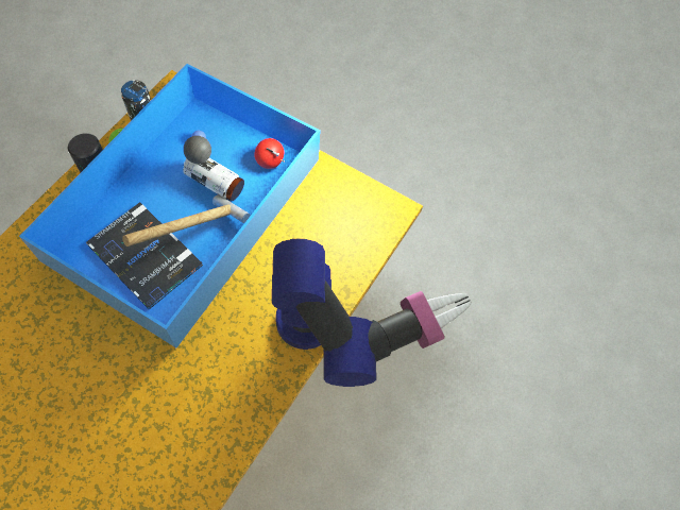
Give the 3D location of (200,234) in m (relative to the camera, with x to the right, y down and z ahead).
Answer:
(-0.337, -0.050, 1.435)

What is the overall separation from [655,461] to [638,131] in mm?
1317

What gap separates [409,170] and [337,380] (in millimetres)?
1364

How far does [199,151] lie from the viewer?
1.388 meters

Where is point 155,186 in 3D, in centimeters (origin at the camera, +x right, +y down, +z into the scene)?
(-46.2, -17.2, 148.8)

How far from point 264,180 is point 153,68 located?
1.315 meters

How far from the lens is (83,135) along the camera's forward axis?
1415 millimetres

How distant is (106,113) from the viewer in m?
2.398

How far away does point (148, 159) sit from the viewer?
4.997ft

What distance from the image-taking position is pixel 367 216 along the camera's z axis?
1.492 meters

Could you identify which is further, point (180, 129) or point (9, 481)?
point (180, 129)

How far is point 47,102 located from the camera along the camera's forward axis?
240.4cm

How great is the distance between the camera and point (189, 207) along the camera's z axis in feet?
4.811

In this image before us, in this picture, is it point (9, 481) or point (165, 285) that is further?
point (165, 285)

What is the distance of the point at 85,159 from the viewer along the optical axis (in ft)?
4.586

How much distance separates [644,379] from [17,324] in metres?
1.882

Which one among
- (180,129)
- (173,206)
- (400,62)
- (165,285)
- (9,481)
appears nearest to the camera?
(9,481)
